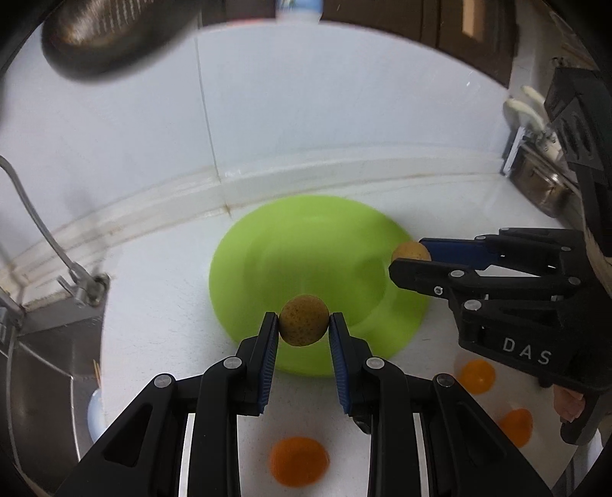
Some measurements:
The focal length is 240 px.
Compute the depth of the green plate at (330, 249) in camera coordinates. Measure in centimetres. 26 cm.
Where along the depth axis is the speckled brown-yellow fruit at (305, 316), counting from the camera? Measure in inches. 4 in.
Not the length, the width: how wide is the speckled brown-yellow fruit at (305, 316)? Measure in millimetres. 24 mm.
